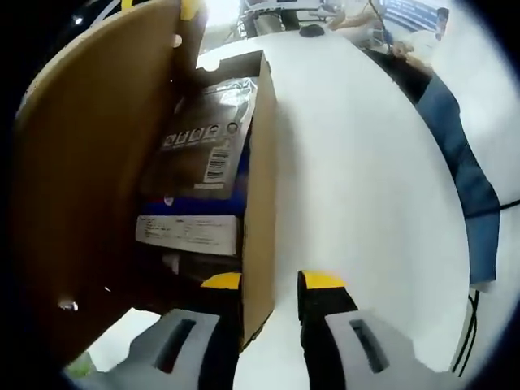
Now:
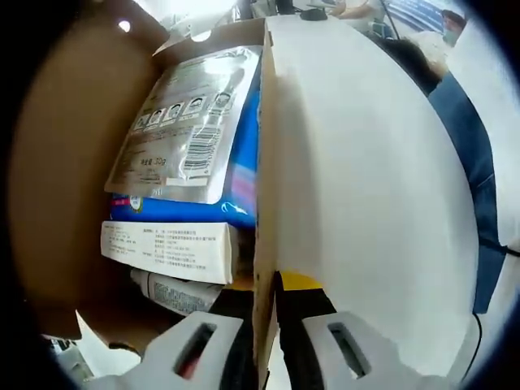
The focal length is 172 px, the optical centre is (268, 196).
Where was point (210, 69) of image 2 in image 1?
[222, 99]
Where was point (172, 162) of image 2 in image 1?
[198, 172]
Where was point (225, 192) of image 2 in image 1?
[234, 193]
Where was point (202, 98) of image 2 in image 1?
[218, 126]
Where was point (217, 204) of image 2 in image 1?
[229, 201]
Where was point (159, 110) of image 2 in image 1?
[184, 131]
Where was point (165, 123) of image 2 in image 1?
[190, 143]
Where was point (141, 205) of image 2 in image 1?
[173, 202]
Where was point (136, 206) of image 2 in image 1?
[169, 203]
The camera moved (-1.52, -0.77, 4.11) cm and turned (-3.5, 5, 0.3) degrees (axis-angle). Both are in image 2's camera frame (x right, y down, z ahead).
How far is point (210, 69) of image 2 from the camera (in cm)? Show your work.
In image 1: (222, 99)
Lens distortion: too large to triangulate
Estimated depth ≈ 11.3 cm
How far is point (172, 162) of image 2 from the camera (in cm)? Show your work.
In image 1: (198, 172)
Lens distortion: too large to triangulate
Estimated depth ≈ 8.8 cm
